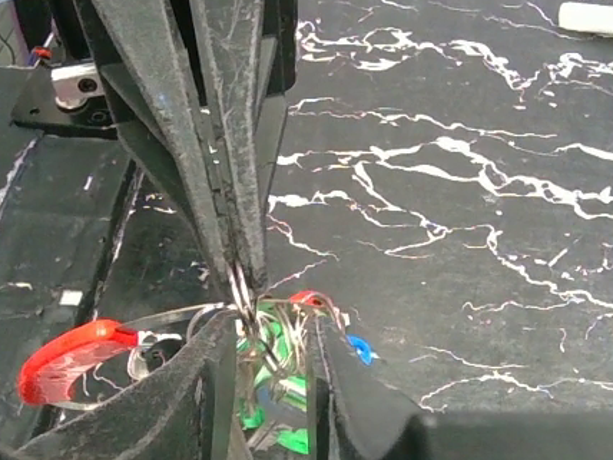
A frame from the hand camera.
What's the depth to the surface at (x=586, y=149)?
39.5 centimetres
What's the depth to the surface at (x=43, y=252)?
32.8 centimetres
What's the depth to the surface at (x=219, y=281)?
14.9 centimetres
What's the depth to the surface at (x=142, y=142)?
18.6 centimetres
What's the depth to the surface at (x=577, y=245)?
34.5 centimetres
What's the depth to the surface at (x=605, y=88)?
43.5 centimetres
